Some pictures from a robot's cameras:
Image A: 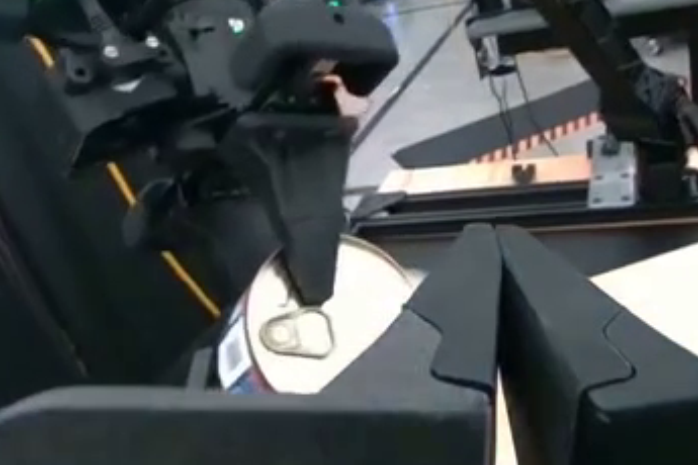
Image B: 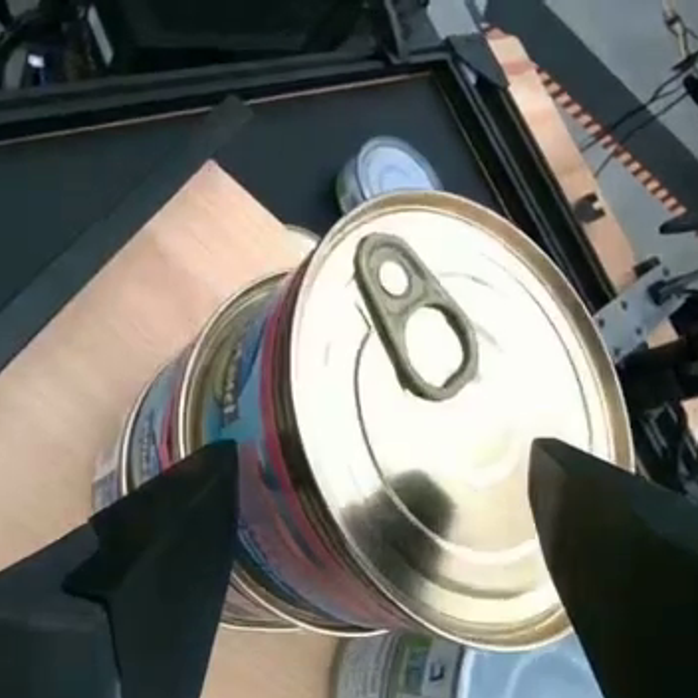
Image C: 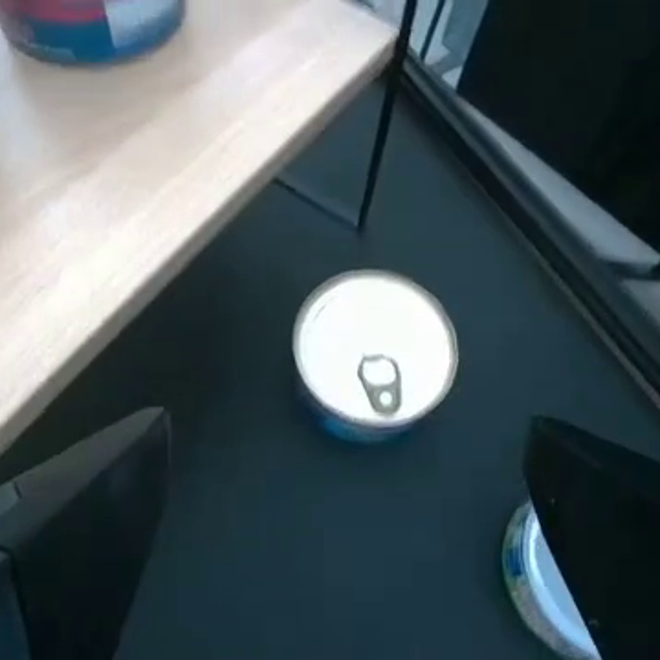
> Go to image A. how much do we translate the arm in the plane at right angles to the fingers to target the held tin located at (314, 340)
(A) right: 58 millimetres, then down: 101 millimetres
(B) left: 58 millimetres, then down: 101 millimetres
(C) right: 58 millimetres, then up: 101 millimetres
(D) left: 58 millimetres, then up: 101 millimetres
B
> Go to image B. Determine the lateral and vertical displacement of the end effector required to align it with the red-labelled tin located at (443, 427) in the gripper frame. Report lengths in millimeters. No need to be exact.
right: 13 millimetres, then up: 4 millimetres
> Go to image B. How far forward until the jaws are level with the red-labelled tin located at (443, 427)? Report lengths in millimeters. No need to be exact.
12 millimetres
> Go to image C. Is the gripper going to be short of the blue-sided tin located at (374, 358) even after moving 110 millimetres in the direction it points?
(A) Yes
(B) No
A
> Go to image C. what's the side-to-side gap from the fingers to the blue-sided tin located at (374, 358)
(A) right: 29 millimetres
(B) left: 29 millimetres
A
